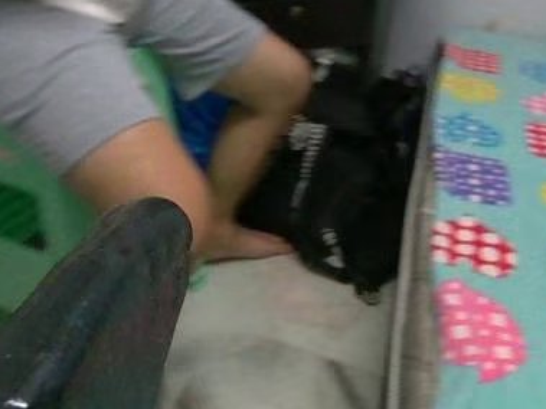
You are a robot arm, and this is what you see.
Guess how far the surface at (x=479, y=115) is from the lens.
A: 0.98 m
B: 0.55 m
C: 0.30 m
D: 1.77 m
A

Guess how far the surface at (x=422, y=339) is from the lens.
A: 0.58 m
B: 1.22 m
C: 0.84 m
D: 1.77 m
A

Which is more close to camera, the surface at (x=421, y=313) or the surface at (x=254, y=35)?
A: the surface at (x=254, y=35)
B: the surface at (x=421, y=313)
B

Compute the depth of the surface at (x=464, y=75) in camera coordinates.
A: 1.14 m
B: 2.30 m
A

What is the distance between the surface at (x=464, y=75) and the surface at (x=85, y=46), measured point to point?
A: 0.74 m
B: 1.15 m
A

